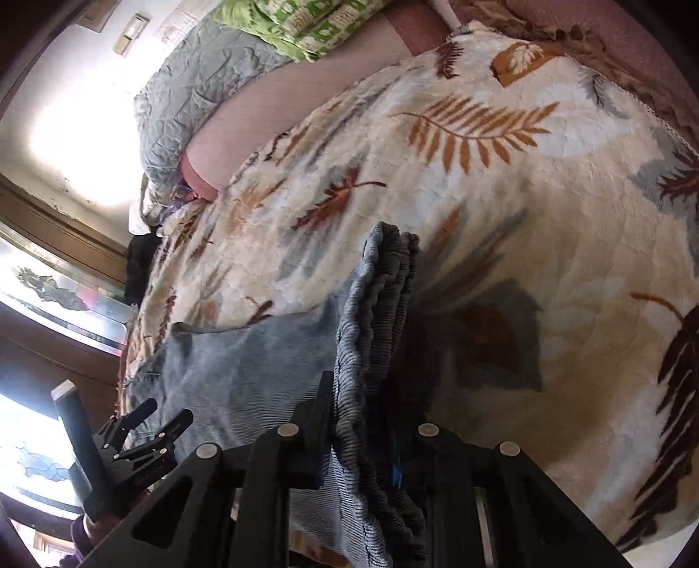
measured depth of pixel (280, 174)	37 cm
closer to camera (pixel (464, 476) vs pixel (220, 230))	Pixel (464, 476)
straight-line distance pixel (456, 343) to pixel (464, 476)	9 cm
